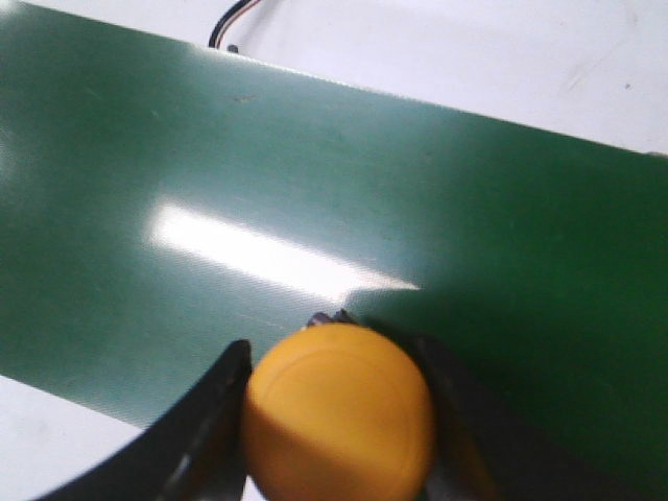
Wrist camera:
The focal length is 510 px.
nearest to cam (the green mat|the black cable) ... green mat
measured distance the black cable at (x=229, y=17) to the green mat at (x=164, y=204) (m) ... 0.13
